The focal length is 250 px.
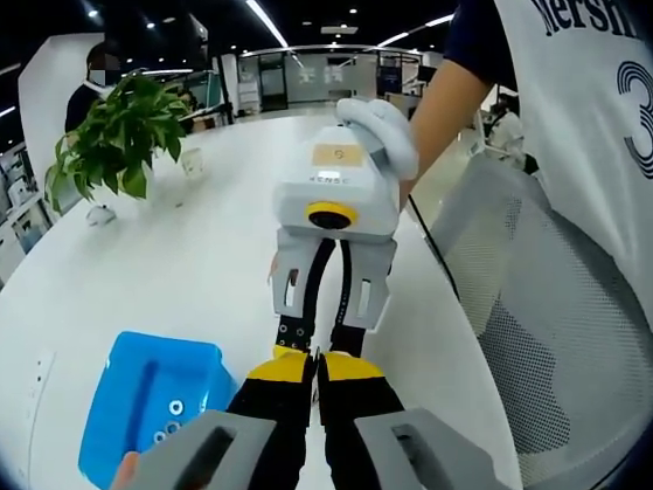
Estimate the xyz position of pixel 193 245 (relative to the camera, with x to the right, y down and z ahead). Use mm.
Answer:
(-224, 1, 372)

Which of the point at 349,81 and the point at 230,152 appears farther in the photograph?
the point at 349,81

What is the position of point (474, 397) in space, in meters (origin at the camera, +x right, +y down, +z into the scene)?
(0.143, 0.144, 0.169)

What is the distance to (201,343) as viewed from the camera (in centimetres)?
17.4

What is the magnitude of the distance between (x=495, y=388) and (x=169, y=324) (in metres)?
0.370

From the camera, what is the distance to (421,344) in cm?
22.6

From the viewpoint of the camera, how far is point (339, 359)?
0.106m

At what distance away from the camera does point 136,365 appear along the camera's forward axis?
0.575ft

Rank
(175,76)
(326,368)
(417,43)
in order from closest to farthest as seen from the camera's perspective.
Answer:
(326,368)
(175,76)
(417,43)

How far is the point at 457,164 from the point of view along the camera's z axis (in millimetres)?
2720

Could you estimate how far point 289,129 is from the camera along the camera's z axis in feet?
3.582

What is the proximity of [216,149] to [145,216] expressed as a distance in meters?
0.554

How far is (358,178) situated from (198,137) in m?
1.477

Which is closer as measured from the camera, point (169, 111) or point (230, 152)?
point (169, 111)

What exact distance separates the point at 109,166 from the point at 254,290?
0.388 meters

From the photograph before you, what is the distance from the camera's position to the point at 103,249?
36.4 cm

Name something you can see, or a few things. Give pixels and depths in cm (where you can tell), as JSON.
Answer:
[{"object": "potted plant", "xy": [122, 137], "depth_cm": 28.5}, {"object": "mesh office chair", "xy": [542, 310]}]

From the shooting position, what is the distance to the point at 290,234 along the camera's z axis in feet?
0.579
